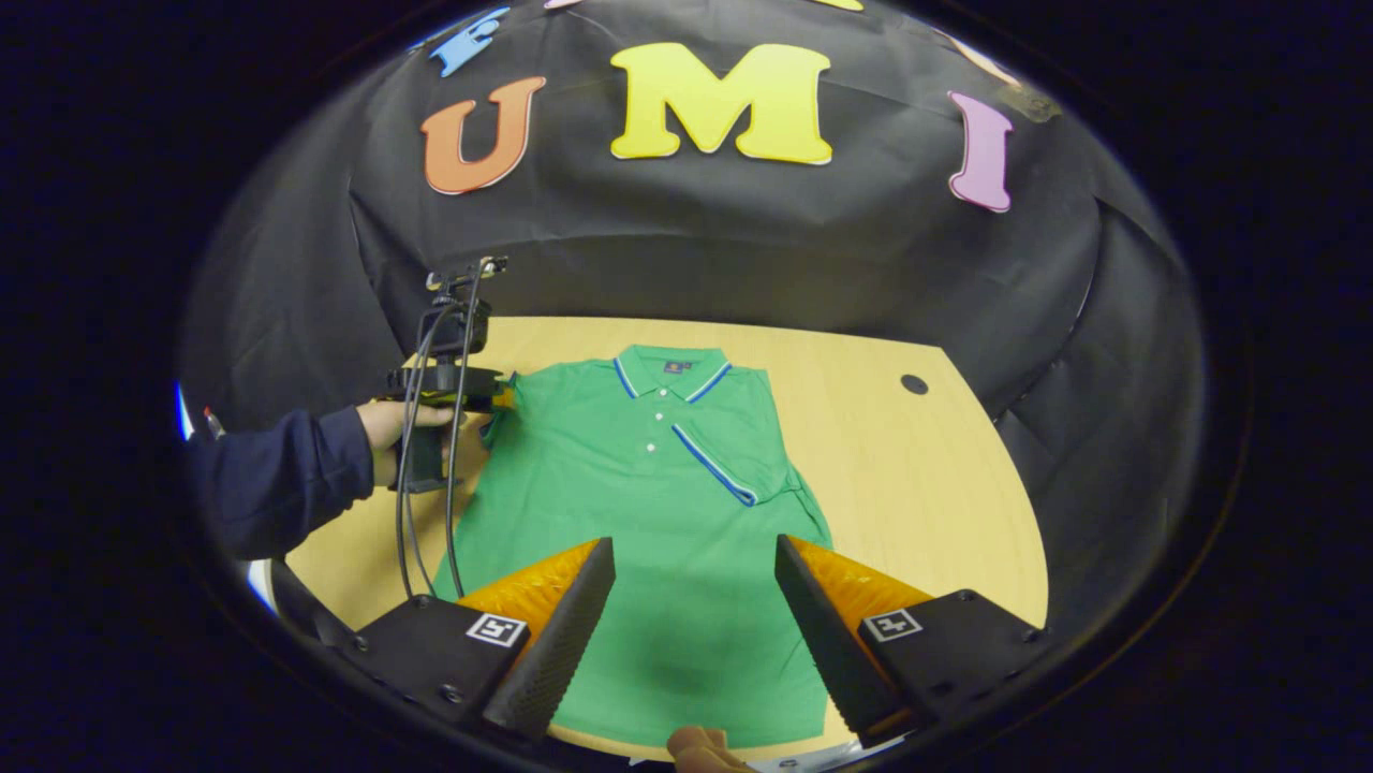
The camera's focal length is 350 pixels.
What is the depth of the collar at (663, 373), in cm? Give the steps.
Physical size ≈ 15.9 cm
Edge pixels: (616, 372), (722, 376)
Apparent size = √((722 - 616)² + (376 - 372)²) = 106 px
Depth = focal length · physical size / apparent size = 350 · 15.9 / 106 = 52.5 cm
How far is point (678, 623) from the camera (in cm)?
24.2
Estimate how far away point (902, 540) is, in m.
0.296
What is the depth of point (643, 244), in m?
0.537
